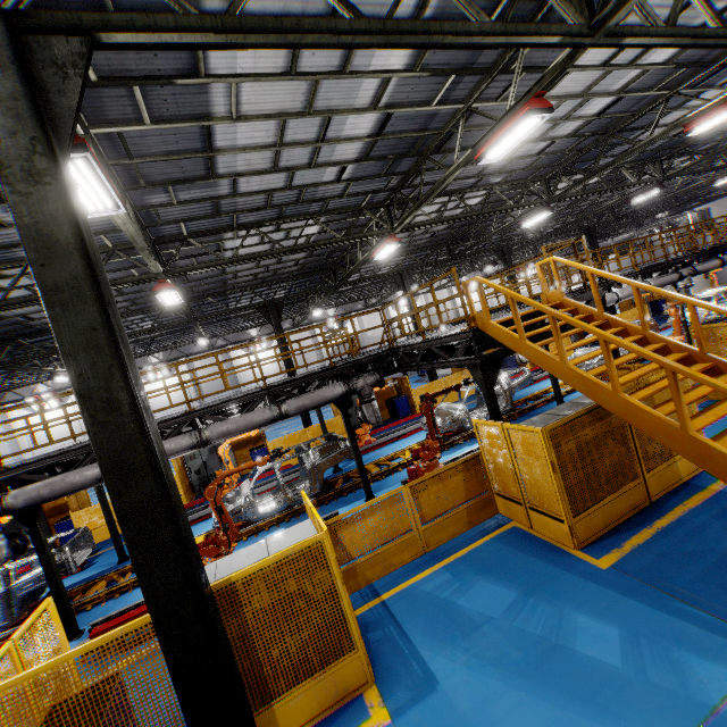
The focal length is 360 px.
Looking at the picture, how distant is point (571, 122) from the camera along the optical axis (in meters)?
11.1

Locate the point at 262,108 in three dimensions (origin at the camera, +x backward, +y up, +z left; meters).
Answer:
(-6.62, 4.65, 1.83)

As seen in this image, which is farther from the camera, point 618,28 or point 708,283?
point 708,283

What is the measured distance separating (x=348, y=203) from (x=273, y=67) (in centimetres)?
637

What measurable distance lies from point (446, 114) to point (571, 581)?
9.86 metres

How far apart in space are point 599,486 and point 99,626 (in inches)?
402

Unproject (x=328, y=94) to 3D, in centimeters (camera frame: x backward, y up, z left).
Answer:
(-679, 502, 65)

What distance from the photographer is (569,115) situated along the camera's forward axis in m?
10.4

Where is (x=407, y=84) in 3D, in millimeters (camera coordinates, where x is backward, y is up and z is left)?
(-7160, 5493, -861)

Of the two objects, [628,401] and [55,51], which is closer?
[55,51]

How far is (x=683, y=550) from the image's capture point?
5.69 metres

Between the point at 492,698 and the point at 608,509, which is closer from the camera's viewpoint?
the point at 492,698

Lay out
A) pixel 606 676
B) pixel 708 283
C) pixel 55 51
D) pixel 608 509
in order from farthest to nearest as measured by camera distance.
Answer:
pixel 708 283
pixel 608 509
pixel 606 676
pixel 55 51

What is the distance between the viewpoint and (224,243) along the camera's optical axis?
483 inches

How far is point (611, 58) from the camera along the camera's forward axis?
27.2ft

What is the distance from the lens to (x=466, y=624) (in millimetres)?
5547

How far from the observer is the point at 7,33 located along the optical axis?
3.04 m

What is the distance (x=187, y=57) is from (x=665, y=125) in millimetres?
16797

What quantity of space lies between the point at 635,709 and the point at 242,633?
4458 millimetres

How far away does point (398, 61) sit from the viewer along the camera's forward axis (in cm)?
650

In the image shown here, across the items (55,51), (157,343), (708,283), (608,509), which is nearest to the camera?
(55,51)

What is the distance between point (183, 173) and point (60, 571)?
10.3 m

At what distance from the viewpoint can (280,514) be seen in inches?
448
